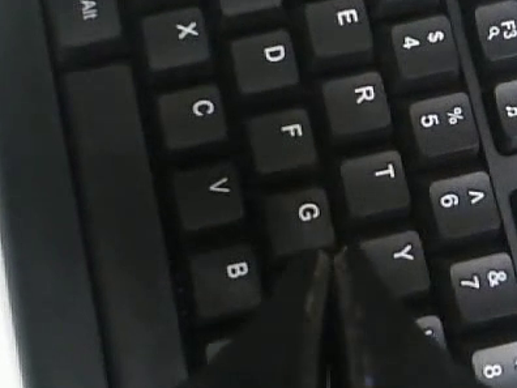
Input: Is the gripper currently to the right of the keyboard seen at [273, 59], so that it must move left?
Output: yes
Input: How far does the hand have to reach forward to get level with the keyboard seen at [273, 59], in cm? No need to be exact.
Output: 5
